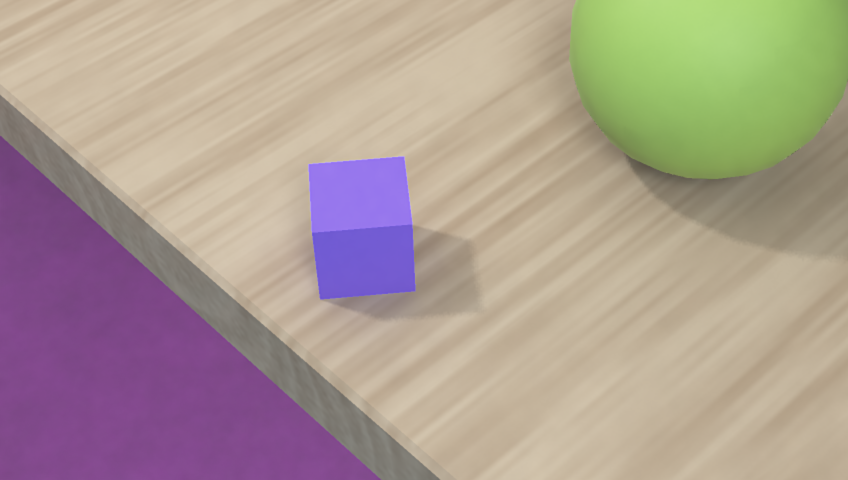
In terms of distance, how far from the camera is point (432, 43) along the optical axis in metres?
0.461

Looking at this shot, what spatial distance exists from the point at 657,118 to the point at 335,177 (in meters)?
0.089

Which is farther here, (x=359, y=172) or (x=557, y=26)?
(x=557, y=26)

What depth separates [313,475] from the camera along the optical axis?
1.348 m

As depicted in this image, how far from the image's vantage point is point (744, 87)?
0.362m

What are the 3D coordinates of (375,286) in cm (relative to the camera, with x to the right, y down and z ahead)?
(-1.3, 1.3, 38.1)

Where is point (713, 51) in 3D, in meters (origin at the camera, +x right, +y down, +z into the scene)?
(0.076, -0.049, 0.360)

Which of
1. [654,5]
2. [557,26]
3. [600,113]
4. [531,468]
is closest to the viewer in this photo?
[531,468]

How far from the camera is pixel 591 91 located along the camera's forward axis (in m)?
0.388

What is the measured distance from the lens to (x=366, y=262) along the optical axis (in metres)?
0.374

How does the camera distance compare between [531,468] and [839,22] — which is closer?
[531,468]

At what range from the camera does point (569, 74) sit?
17.63 inches

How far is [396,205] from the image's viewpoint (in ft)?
1.214

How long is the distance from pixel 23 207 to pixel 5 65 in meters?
1.206

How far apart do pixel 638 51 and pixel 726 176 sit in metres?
0.049

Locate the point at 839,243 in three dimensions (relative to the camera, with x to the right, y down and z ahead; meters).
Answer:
(0.118, 0.001, 0.393)

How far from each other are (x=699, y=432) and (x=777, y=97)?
91mm

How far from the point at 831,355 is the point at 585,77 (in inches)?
3.99

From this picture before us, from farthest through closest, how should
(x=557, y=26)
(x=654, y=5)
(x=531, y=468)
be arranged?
(x=557, y=26)
(x=654, y=5)
(x=531, y=468)

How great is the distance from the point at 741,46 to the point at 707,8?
0.044 ft

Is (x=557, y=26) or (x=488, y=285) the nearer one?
(x=488, y=285)

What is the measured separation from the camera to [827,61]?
368mm

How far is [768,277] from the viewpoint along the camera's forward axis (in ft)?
1.261
